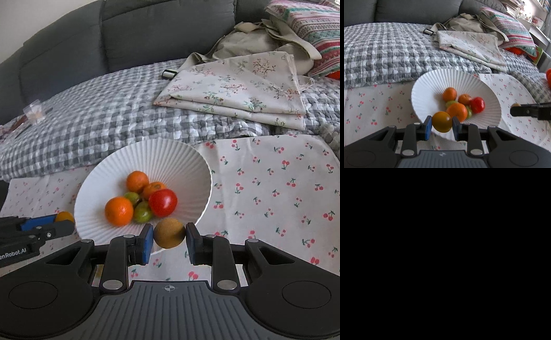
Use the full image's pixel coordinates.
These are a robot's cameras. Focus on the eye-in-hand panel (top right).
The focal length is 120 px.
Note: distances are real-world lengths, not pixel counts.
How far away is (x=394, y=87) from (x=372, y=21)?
614mm

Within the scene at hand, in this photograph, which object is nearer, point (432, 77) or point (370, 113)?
point (370, 113)

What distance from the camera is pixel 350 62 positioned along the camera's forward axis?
0.758 ft

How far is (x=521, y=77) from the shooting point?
43.2cm

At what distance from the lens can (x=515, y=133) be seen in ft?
0.842

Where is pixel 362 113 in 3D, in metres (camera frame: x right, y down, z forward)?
(-0.188, 0.062, 0.199)

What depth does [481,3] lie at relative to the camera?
30.75 inches

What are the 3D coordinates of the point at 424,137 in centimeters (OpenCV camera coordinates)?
(-2.1, 4.8, 9.5)

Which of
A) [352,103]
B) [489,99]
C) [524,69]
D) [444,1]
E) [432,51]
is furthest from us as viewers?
[444,1]

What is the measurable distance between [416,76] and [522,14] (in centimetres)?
173.3

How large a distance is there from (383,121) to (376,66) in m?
0.151

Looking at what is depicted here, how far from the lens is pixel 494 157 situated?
0.049m

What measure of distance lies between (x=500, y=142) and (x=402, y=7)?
79.6 cm

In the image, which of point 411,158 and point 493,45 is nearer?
point 411,158

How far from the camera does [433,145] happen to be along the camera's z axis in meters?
0.195

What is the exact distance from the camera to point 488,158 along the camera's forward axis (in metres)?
0.051

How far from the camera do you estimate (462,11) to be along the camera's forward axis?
0.753 metres
